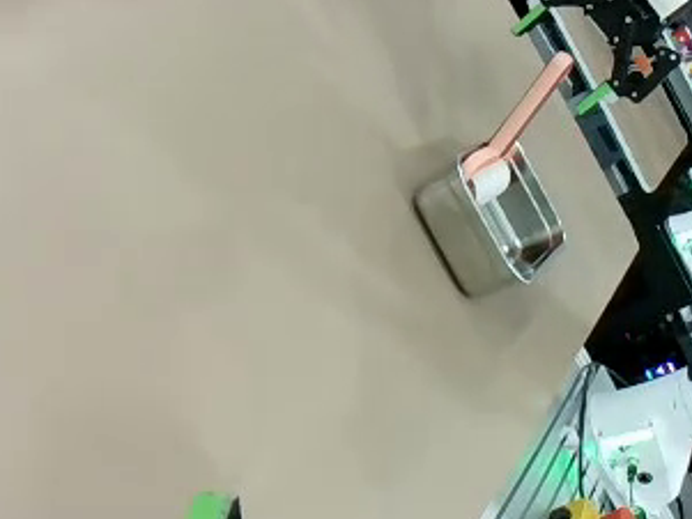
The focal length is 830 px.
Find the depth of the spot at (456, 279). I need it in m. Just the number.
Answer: 0.708
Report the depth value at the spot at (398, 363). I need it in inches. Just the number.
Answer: 23.2
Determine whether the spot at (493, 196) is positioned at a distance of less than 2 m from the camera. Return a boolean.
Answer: True
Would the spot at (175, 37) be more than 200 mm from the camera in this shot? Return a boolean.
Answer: True
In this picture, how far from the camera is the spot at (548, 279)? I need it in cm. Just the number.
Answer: 88.6
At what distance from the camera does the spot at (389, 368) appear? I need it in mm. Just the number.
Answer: 576
